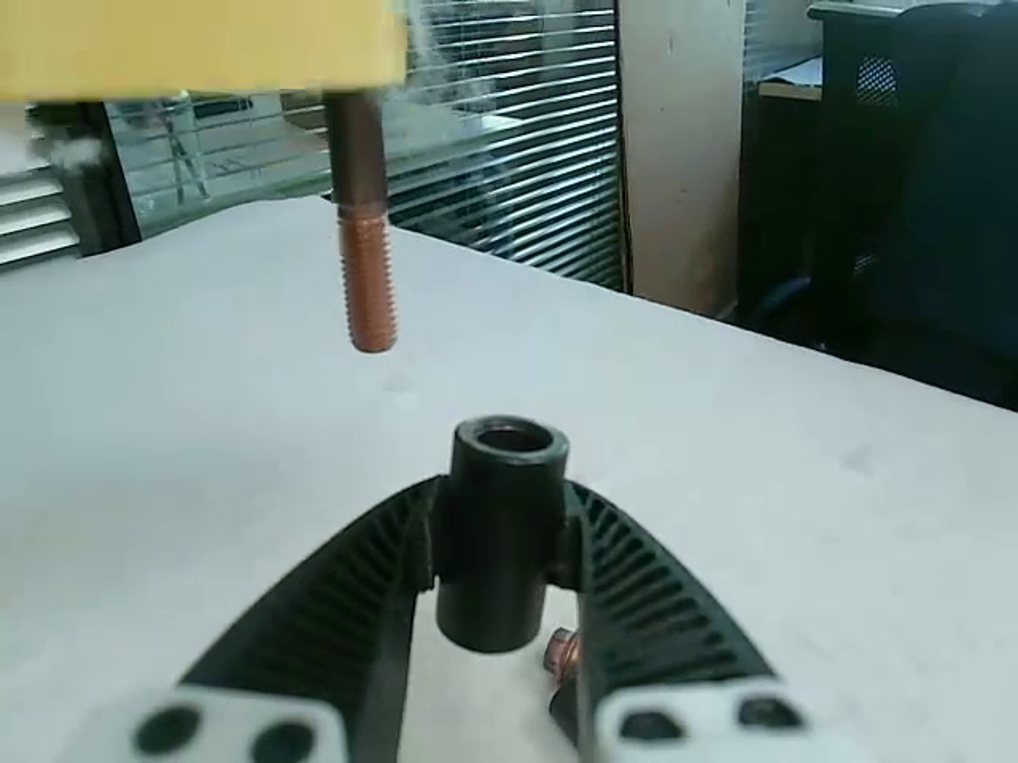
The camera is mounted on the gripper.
Input: Planning a pinch grasp on the upright black sleeve: how wide is it?
Output: 0.9 inches
Input: What's the physical length of the upright black sleeve?
[a] 1.0 inches
[b] 1.6 inches
Output: [b]
